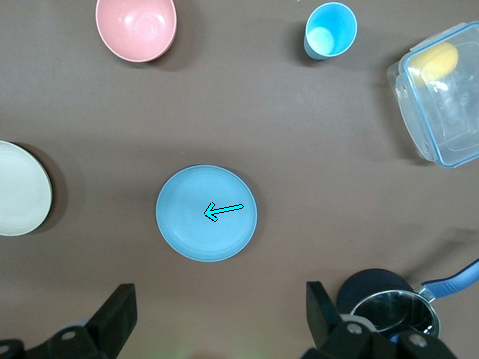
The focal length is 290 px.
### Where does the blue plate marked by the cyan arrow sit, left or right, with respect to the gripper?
left

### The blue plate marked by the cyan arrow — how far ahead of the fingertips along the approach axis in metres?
approximately 0.420 m

